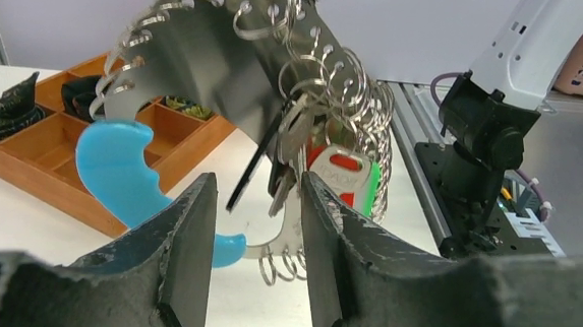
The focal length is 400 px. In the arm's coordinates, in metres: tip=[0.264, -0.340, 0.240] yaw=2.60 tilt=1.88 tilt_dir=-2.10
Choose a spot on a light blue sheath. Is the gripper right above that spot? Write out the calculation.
Light blue sheath: pixel (113, 171)
Where the gripper would land: below the image
Offset right in the image ≈ -0.054 m
Offset up in the image ≈ 0.003 m
Image right, in the arm's axes = (cos(yaw), sin(yaw)) = (cos(2.60), sin(2.60)) = (-0.857, 0.516)
Image up, in the arm's axes = (-sin(yaw), cos(yaw)) = (-0.516, -0.857)
Move = offset right × image right + offset up × image up = -0.054 × (-0.857, 0.516) + 0.003 × (-0.516, -0.857) = (0.045, -0.030) m
Goal = tip + move = (0.264, -0.340) + (0.045, -0.030) = (0.309, -0.370) m
Distance to move = √(0.045² + (-0.030)²) = 0.054 m
Lined up (within 0.02 m)? 0.054 ≥ 0.02, so no
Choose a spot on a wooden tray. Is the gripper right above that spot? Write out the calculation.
Wooden tray: pixel (14, 164)
Where the gripper would land: below the image
Offset right in the image ≈ -0.260 m
Offset up in the image ≈ 0.226 m
Image right, in the arm's axes = (cos(yaw), sin(yaw)) = (cos(2.60), sin(2.60)) = (-0.857, 0.516)
Image up, in the arm's axes = (-sin(yaw), cos(yaw)) = (-0.516, -0.857)
Move = offset right × image right + offset up × image up = -0.260 × (-0.857, 0.516) + 0.226 × (-0.516, -0.857) = (0.106, -0.328) m
Goal = tip + move = (0.264, -0.340) + (0.106, -0.328) = (0.370, -0.668) m
Distance to move = √(0.106² + (-0.328)²) = 0.345 m
Lined up (within 0.02 m)? 0.345 ≥ 0.02, so no
